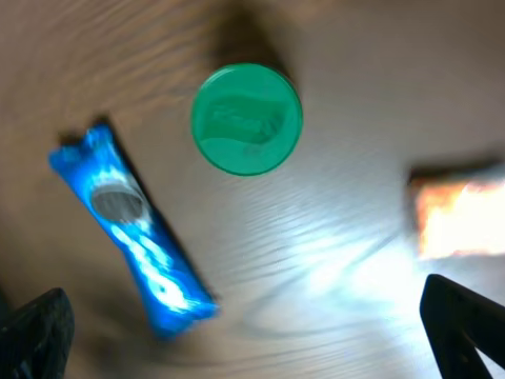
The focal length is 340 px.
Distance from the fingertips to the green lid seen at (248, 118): five inches.
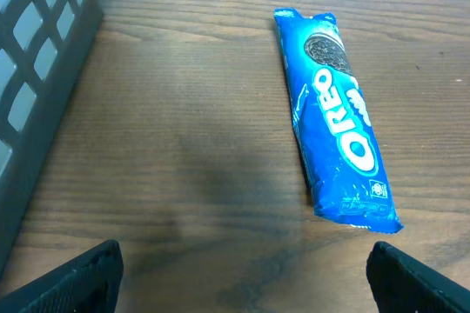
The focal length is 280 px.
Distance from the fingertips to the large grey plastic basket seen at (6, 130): five inches.
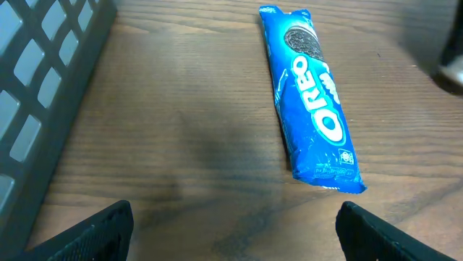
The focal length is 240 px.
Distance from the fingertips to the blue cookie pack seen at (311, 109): five inches.
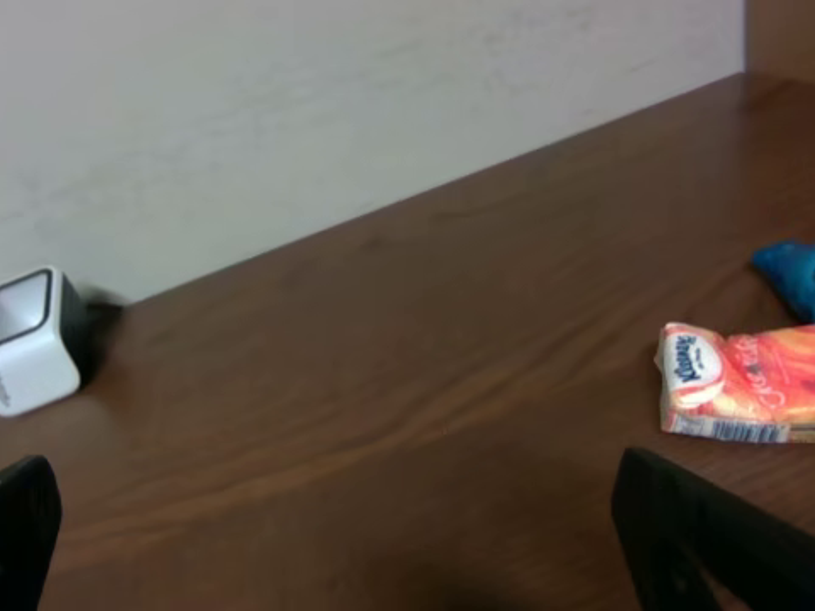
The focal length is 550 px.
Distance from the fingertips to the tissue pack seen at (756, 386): ten inches.
